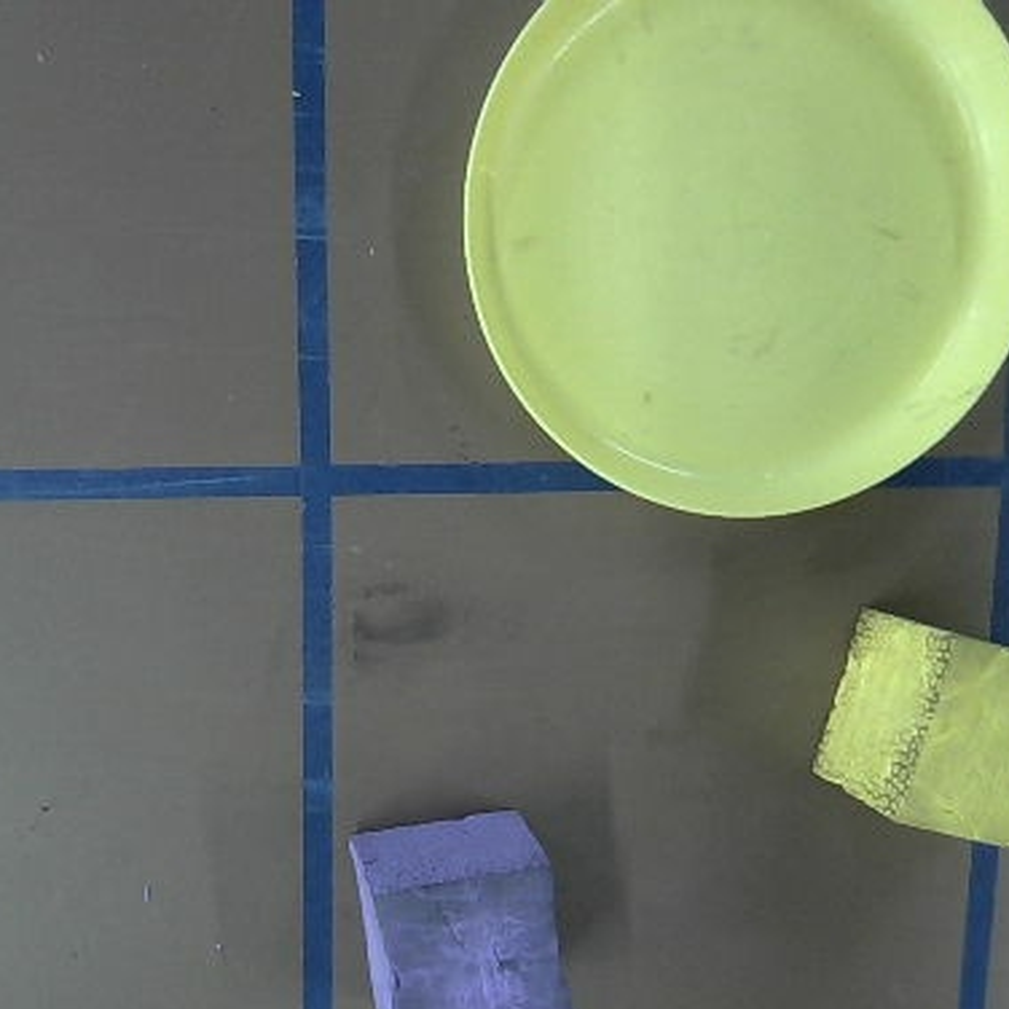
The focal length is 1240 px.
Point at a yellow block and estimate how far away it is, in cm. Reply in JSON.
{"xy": [972, 733], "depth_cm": 36.8}
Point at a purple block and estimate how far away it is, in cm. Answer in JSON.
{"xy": [462, 945], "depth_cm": 37.1}
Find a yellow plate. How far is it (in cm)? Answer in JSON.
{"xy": [758, 248], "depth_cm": 39.7}
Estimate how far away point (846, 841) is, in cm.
43.4
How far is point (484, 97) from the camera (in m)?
0.388
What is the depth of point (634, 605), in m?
0.416
